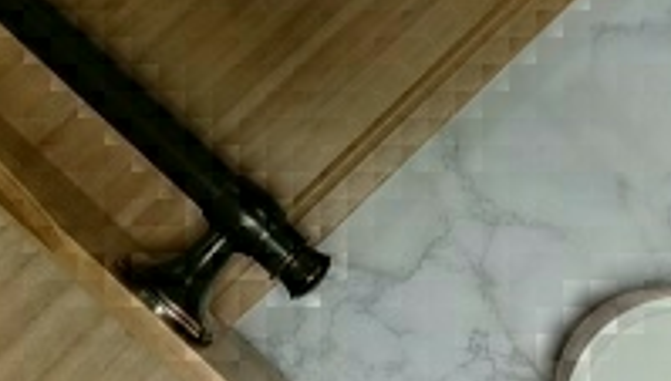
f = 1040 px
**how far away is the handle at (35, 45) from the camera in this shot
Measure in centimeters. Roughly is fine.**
Approx. 45 cm

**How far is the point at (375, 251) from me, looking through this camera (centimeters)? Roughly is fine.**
Approx. 53 cm

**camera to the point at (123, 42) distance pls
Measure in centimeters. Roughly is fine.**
Approx. 50 cm

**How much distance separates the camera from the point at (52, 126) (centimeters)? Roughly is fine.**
Approx. 51 cm

